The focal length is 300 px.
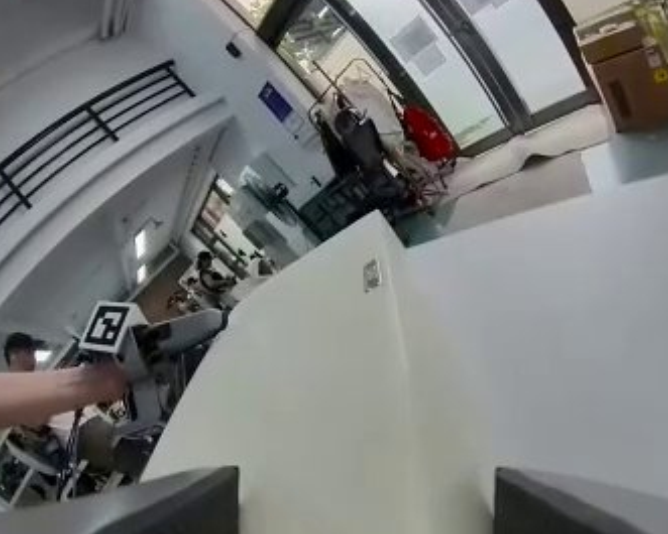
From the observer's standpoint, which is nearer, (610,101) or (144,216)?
(610,101)

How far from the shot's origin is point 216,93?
12.619 ft

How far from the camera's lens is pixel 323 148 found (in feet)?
11.31

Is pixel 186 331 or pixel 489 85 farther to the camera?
pixel 489 85

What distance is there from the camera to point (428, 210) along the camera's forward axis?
8.809 ft

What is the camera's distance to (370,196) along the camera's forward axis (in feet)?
8.26

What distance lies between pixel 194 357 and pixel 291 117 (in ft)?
12.32

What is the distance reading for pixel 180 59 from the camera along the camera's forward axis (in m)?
3.71

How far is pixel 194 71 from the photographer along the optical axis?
375.1 cm

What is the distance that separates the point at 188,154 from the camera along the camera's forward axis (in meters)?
4.45

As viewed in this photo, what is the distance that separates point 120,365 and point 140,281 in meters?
6.68

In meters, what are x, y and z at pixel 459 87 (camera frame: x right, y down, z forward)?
(1.153, -1.770, 2.648)

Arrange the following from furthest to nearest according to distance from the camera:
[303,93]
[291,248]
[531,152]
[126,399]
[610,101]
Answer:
[291,248] → [303,93] → [531,152] → [610,101] → [126,399]

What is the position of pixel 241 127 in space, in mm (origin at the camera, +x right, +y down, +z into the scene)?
(-1280, -1933, 4074)

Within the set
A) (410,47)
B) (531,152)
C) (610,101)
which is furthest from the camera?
(410,47)

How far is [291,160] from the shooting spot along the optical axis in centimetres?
401.8

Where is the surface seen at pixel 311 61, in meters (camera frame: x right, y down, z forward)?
(-0.283, -2.358, 3.248)

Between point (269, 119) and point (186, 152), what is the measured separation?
1.44 m

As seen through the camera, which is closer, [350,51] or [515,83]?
[515,83]

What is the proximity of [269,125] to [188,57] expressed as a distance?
5.071ft

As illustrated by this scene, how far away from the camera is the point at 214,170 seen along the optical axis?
5.02 meters

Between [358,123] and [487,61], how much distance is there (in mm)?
1375

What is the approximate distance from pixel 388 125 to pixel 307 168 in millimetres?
1445
